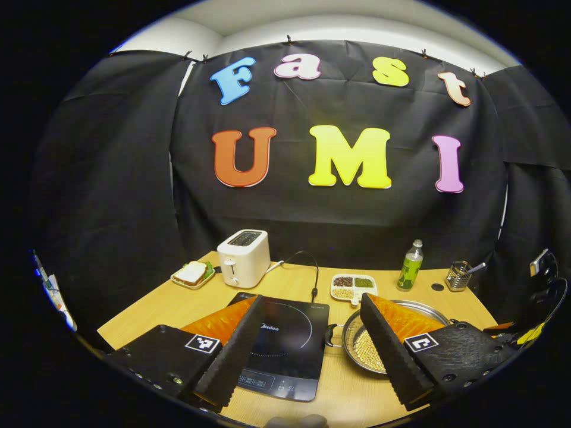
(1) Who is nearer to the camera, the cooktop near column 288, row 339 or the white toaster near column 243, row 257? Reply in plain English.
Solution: Comparing the cooktop near column 288, row 339 with the white toaster near column 243, row 257, the nearer to the camera is the cooktop.
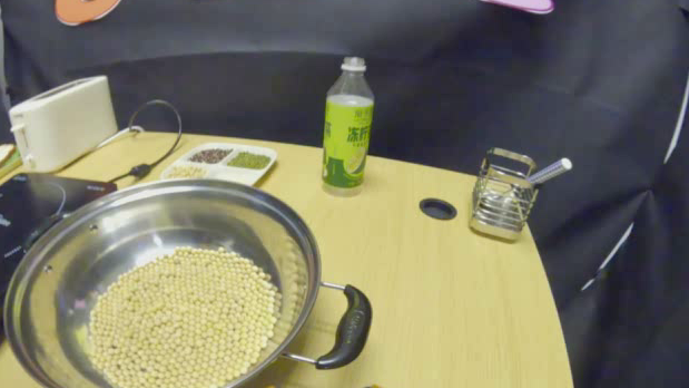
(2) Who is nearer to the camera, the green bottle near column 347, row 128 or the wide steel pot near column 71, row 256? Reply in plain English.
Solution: Comparing the green bottle near column 347, row 128 with the wide steel pot near column 71, row 256, the nearer to the camera is the wide steel pot.
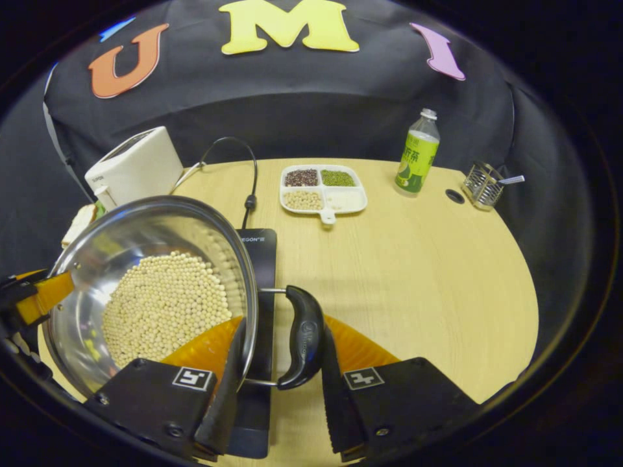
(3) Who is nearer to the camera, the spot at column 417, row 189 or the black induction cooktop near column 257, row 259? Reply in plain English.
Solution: Comparing the spot at column 417, row 189 with the black induction cooktop near column 257, row 259, the nearer to the camera is the black induction cooktop near column 257, row 259.
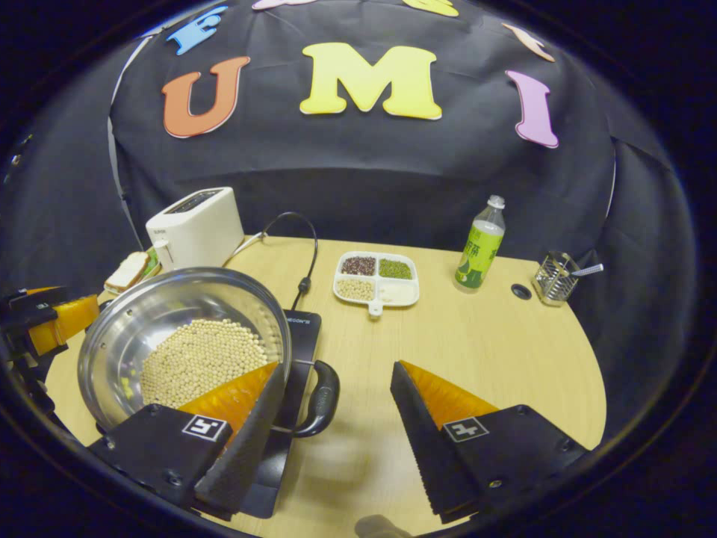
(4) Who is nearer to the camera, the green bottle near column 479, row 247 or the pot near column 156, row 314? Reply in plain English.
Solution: Comparing the green bottle near column 479, row 247 with the pot near column 156, row 314, the nearer to the camera is the pot.
